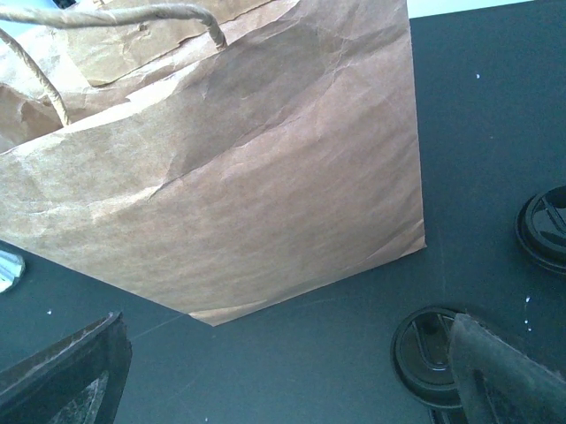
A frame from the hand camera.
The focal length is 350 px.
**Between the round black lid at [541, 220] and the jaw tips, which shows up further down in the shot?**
the jaw tips

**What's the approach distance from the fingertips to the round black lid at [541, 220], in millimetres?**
208 mm

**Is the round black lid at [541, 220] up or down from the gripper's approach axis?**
down

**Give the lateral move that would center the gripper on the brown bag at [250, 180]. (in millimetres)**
21 mm to the left

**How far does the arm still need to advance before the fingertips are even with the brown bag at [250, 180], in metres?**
0.110 m

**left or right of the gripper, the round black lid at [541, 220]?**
right

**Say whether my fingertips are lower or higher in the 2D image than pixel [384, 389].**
higher

